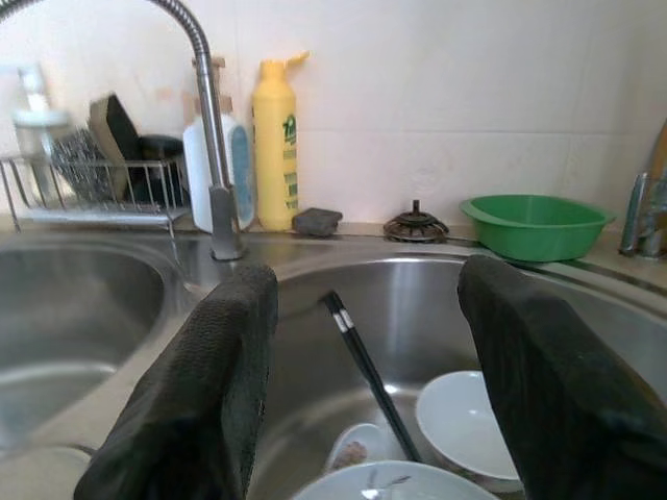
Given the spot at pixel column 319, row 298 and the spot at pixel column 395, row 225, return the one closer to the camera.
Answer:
the spot at pixel column 319, row 298
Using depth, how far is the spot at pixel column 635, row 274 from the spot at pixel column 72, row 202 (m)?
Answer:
about 0.610 meters
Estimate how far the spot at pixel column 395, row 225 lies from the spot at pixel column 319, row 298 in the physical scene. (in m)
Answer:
about 0.145 meters
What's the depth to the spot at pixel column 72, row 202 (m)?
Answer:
about 0.503 meters
